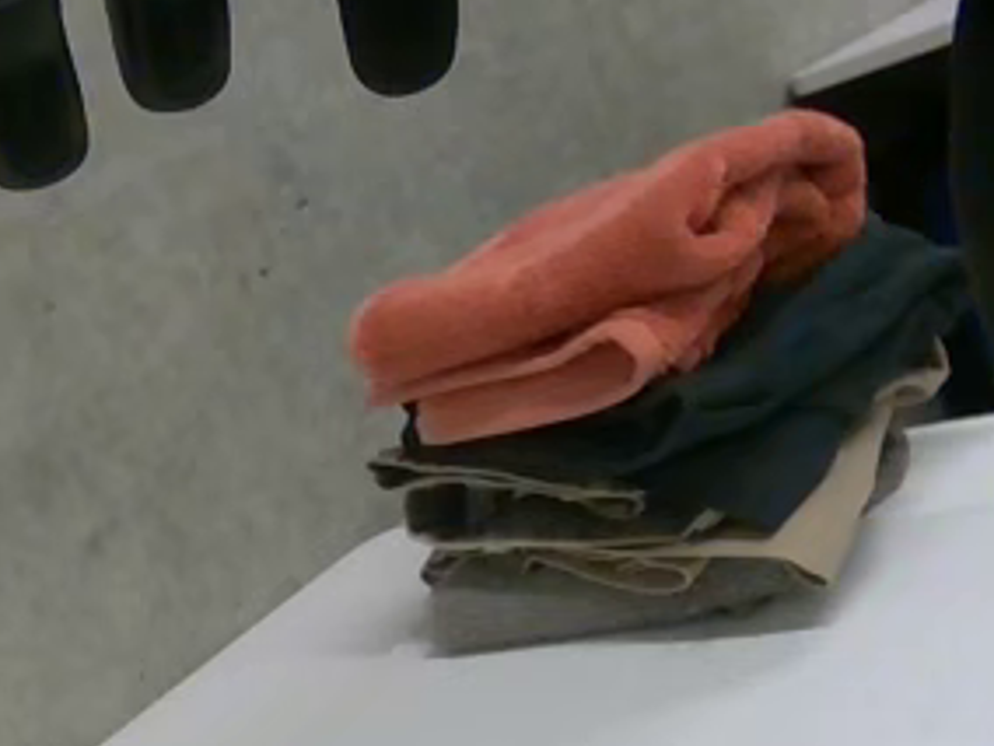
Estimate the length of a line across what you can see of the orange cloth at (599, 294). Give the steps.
Actual span ≈ 25.4 cm
Opposite edges: (375, 402), (861, 169)
Apparent span = sqrt((861 - 375)^2 + (402 - 169)^2) = 539 px
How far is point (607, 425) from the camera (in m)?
0.60
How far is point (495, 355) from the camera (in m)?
0.62
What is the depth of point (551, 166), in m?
1.29
